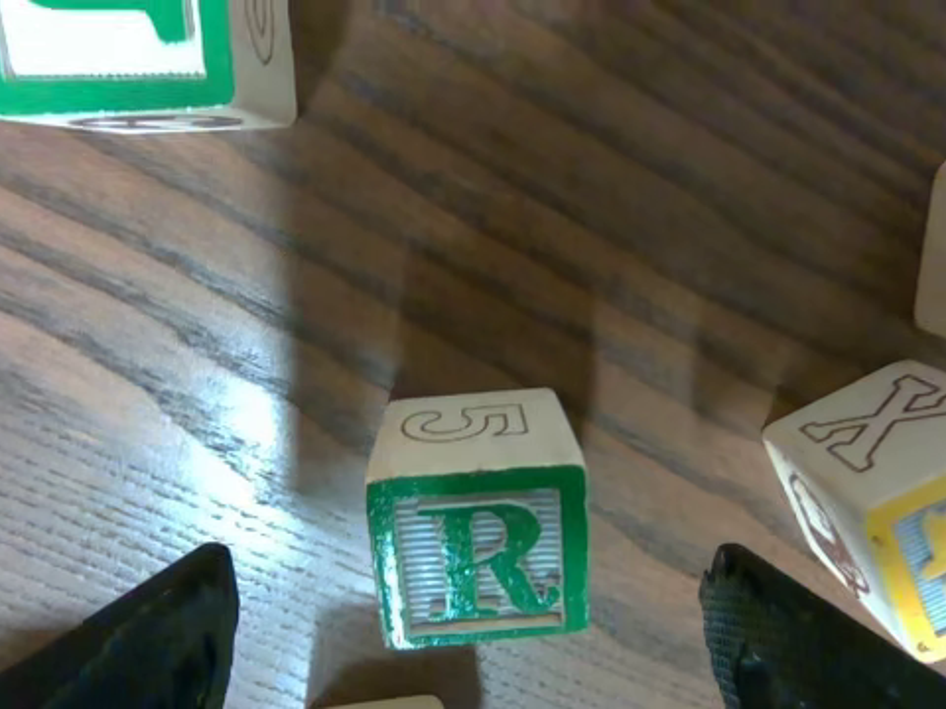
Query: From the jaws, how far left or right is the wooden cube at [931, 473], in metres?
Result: right: 0.065 m
